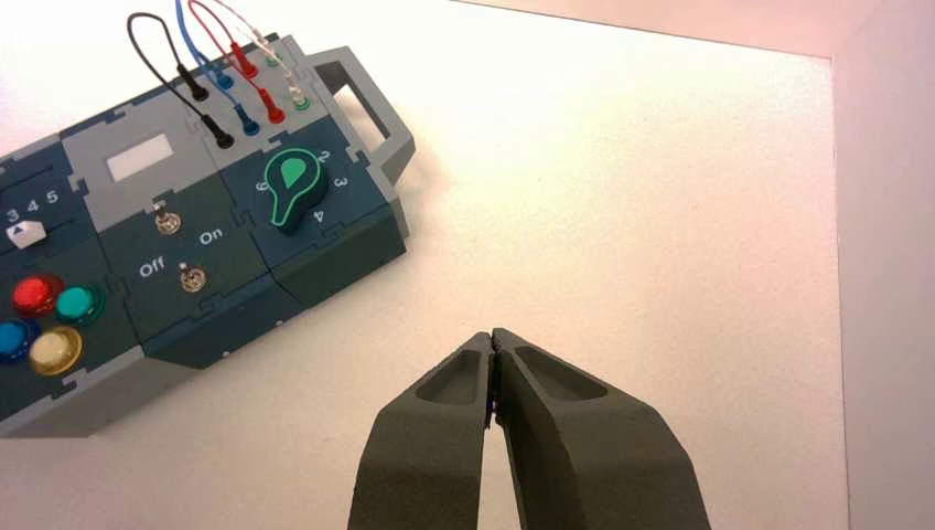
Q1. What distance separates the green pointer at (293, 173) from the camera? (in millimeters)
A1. 345 mm, roughly.

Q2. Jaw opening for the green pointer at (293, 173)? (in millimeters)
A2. It's about 40 mm across.

